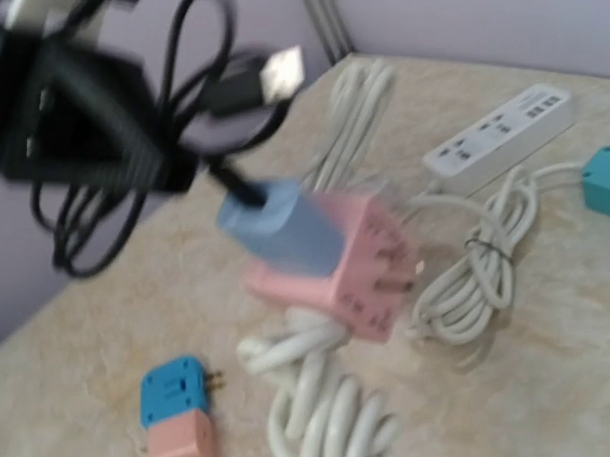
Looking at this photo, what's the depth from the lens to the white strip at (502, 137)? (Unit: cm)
Roughly 49.0 cm from the viewpoint.
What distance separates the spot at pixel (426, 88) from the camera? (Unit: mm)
I'd say 666 mm.
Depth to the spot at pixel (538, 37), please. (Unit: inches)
About 22.8 in from the camera.
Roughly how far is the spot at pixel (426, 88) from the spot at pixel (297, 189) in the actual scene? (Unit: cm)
roughly 49.0 cm
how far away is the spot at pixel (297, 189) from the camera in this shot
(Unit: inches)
Maybe 9.0 in.
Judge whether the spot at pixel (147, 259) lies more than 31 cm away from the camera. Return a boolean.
true
